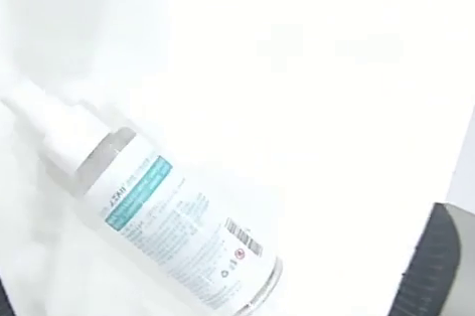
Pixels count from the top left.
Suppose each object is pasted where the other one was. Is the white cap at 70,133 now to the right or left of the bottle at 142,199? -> Right.
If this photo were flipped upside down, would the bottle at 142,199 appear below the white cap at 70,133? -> No.
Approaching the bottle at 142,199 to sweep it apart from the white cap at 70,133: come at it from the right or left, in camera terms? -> Left.
